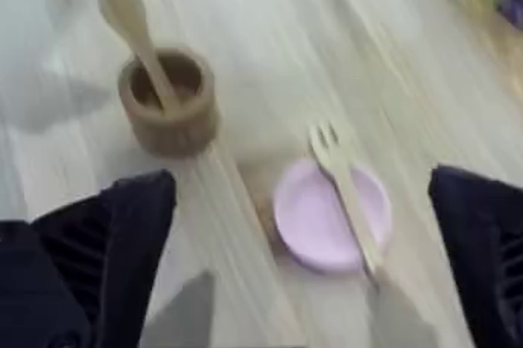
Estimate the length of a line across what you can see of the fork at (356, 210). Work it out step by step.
Real size ≈ 10.7 cm
Edge pixels: (318, 125), (379, 261)
Size in pixels = √((379 - 318)² + (261 - 125)²) = 149 px
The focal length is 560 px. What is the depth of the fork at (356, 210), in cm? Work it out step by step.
Distance from the camera = focal length · real size / size in pixels = 560 · 10.7 / 149 = 40.2 cm
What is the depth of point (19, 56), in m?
0.40
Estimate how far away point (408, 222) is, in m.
0.39
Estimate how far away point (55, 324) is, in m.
0.12
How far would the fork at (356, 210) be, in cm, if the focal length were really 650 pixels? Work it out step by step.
Distance from the camera = focal length · real size / size in pixels = 650 · 10.7 / 149 = 46.7 cm
